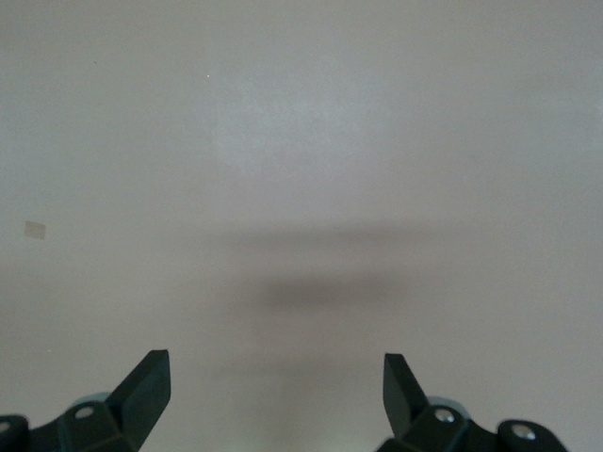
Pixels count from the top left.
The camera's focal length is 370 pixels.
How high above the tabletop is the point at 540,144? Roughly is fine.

0 mm

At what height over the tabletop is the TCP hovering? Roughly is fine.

377 mm

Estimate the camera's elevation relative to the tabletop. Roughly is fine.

530 mm

